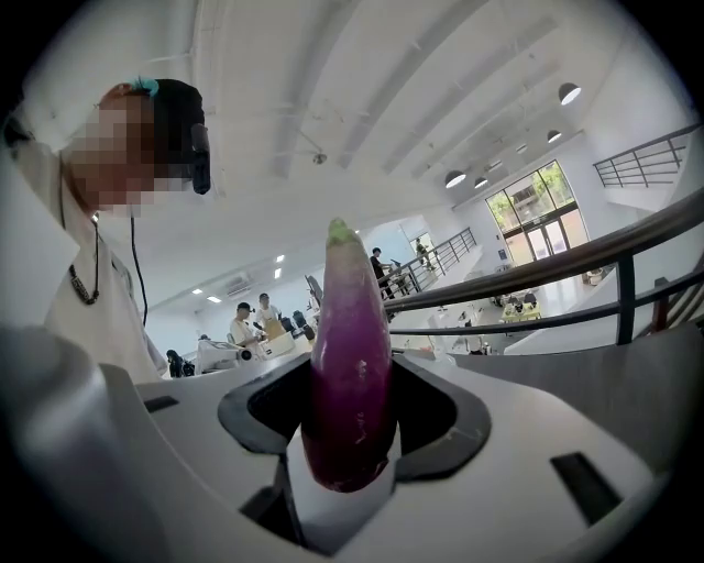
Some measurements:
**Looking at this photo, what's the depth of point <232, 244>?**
7.3 feet

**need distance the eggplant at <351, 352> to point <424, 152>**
16.8 feet

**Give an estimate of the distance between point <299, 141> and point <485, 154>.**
18.0 feet

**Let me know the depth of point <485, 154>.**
12.0 feet

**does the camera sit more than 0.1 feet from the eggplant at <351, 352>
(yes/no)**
yes

